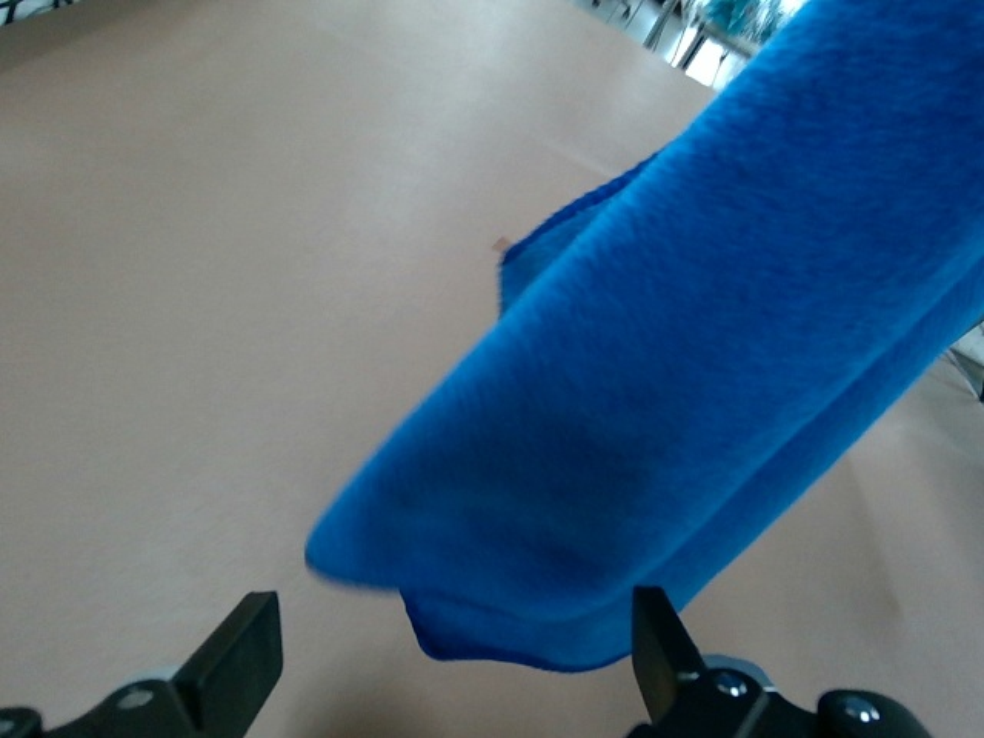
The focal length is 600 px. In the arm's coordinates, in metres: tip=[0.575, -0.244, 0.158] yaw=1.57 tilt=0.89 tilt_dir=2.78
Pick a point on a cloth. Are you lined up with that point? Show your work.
Cloth: pixel (723, 354)
Where the gripper would land, going straight down: (339, 722)
Error right in the picture ~ 0.045 m
Error up in the picture ~ 0.045 m
Picture right, in the arm's axes = (cos(yaw), sin(yaw)) = (cos(1.57), sin(1.57)) = (0.001, 1.000)
Picture up, in the arm's axes = (-sin(yaw), cos(yaw)) = (-1.000, 0.001)
Move = error right * picture right + error up * picture up = 0.045 * (0.001, 1.000) + 0.045 * (-1.000, 0.001) = (-0.045, 0.045) m
Goal = tip + move = (0.575, -0.244) + (-0.045, 0.045) = (0.530, -0.199) m
Distance to move = sqrt((-0.045)**2 + 0.045**2) = 0.064 m
Lined up (within 0.02 m)? 0.064 >= 0.02, so no
